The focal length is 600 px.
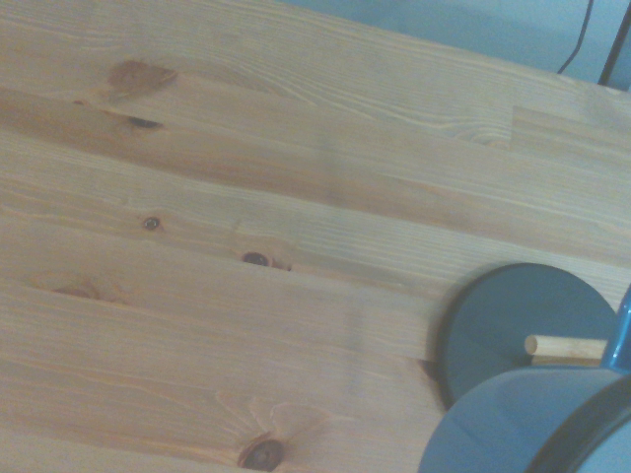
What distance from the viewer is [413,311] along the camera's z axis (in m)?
0.45

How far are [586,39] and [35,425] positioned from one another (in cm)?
81.2

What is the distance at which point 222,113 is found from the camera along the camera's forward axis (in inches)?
18.25

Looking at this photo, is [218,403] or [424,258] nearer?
[218,403]

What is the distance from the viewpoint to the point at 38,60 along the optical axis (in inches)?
17.68

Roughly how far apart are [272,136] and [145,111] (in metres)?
0.10

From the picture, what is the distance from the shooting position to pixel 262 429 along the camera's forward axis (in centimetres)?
40.8

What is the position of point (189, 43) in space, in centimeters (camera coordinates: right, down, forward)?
(-9.9, -15.3, 47.6)

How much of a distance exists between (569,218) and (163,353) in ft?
1.11

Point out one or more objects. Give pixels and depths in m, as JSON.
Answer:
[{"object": "dark base disc", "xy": [522, 325], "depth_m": 0.444}]

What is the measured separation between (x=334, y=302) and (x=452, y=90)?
21.1 cm

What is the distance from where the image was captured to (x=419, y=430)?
42.7 cm

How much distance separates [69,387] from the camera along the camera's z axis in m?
0.39

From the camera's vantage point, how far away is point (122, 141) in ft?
1.46

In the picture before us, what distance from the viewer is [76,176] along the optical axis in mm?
430

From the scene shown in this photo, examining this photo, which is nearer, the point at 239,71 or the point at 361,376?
the point at 361,376

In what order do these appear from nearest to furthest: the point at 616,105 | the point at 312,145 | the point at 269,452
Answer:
the point at 269,452 < the point at 312,145 < the point at 616,105

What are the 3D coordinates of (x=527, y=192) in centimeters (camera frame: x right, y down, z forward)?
(17.4, -3.6, 49.3)
